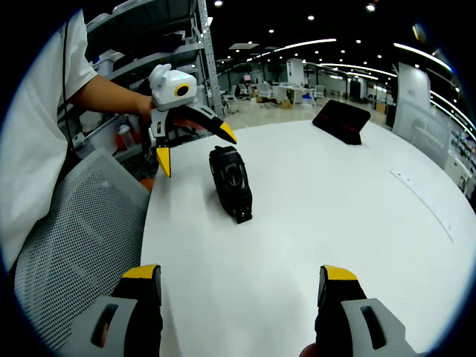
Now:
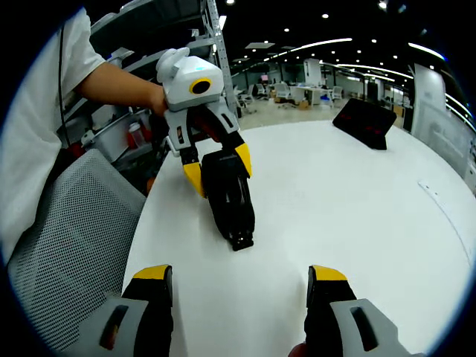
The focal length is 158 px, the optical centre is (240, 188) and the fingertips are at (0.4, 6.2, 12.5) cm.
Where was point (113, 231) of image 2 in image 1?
[122, 224]
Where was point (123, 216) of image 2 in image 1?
[130, 209]
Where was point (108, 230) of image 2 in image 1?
[118, 223]
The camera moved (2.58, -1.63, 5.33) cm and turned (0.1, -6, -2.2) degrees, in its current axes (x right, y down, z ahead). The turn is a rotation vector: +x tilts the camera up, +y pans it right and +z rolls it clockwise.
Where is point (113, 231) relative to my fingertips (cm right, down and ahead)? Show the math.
Same point in image 1: (122, 224)
Lens distortion: too large to triangulate
Depth ≈ 20.2 cm
Right of the camera ≈ -22.3 cm
Down from the camera ≈ 7.6 cm
From the fingertips = (right, down, depth) - fingertips = (-22.3, 7.6, 20.2) - (0.4, 6.2, 12.5) = (-22.7, 1.4, 7.7) cm
If I closed now, would that point be between the fingertips? no
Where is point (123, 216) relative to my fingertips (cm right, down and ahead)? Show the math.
Same point in image 1: (130, 209)
Lens distortion: too large to triangulate
Depth ≈ 24.1 cm
Right of the camera ≈ -22.8 cm
Down from the camera ≈ 5.4 cm
From the fingertips = (right, down, depth) - fingertips = (-22.8, 5.4, 24.1) - (0.4, 6.2, 12.5) = (-23.2, -0.8, 11.6) cm
If I closed now, would that point be between the fingertips? no
